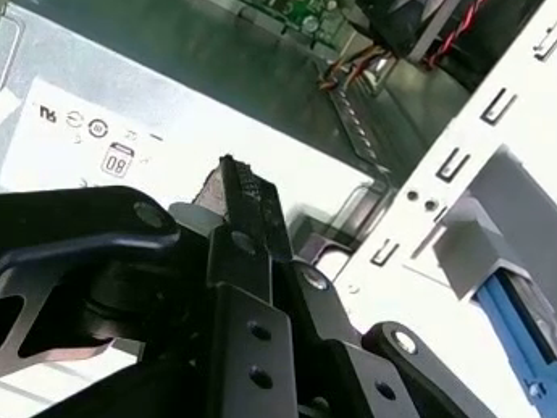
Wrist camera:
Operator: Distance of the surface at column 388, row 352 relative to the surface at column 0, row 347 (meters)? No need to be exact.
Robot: Approx. 0.07 m
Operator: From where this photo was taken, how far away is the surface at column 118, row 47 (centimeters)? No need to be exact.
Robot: Approx. 20 cm
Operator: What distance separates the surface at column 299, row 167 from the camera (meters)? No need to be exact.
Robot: Approx. 0.22 m
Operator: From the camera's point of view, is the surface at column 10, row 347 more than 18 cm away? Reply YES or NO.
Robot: NO
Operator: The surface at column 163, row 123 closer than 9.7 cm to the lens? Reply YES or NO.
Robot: NO
